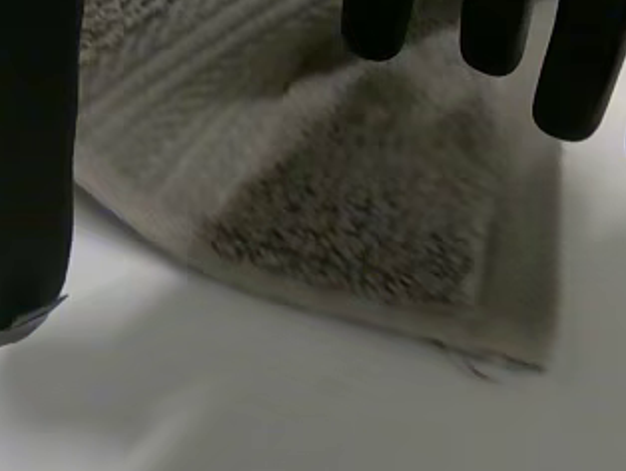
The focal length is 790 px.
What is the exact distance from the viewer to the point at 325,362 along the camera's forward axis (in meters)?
0.14

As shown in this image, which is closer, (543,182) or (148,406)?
(148,406)

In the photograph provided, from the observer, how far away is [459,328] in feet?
0.49

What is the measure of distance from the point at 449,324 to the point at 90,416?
6.7 centimetres

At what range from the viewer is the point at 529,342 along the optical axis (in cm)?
14.8

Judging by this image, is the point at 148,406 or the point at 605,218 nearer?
the point at 148,406

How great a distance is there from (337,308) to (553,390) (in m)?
0.04

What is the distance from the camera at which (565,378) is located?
143 mm

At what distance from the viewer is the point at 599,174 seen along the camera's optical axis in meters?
0.19

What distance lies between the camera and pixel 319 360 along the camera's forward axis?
139mm

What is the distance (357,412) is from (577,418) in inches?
1.57

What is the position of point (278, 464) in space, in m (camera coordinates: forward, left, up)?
(0.125, 0.005, -0.036)

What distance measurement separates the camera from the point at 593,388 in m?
0.14

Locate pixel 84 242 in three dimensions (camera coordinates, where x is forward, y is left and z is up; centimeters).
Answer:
(14.9, 4.2, -0.1)

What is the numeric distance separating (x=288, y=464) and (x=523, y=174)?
9.4 centimetres

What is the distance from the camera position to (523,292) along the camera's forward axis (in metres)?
0.16

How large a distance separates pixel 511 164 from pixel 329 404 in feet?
0.27

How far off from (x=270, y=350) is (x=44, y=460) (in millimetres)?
40

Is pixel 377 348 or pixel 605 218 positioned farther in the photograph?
pixel 605 218

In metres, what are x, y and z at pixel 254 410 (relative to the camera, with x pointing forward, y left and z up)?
(0.131, 0.010, -0.029)

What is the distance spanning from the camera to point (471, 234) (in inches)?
6.56
